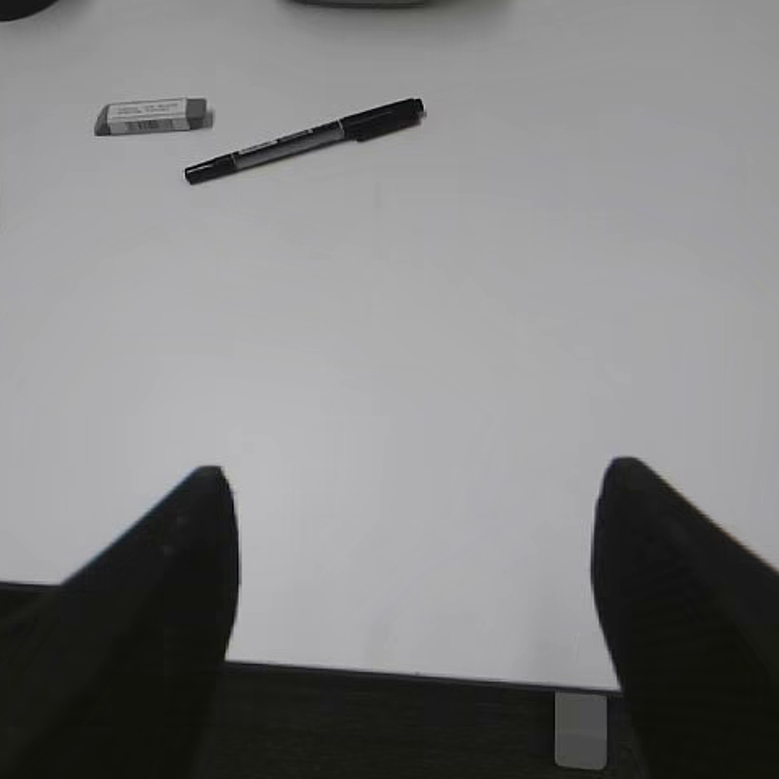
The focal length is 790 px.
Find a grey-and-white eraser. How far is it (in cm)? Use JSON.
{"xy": [176, 114], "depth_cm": 44.9}
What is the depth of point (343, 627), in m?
0.322
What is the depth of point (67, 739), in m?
0.066
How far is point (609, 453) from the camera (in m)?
0.357
